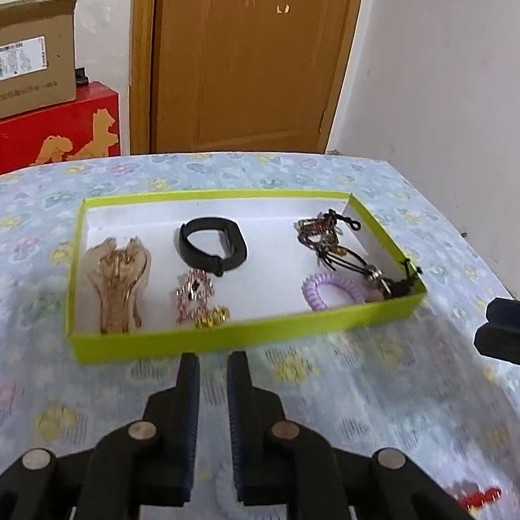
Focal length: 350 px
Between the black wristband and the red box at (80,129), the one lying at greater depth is the red box.
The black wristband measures 56 mm across.
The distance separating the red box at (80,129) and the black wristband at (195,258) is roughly 614 mm.
